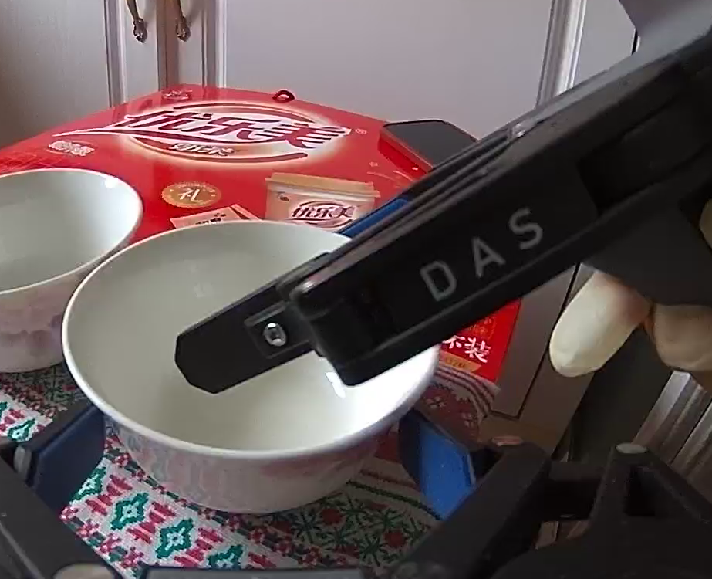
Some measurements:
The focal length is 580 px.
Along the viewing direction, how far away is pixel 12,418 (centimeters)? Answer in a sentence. In this image, the depth of pixel 12,418 is roughly 18.3 cm.
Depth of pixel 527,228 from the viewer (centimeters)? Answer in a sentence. From the viewpoint of this photo, pixel 527,228 is 9.1 cm away.
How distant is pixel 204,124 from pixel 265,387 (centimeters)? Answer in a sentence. Measured point to point, pixel 265,387 and pixel 204,124 are 37.7 cm apart.
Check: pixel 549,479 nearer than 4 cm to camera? No.
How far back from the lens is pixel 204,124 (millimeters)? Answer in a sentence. From where the picture was taken, pixel 204,124 is about 492 mm away.
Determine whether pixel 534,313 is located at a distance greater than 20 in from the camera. Yes.
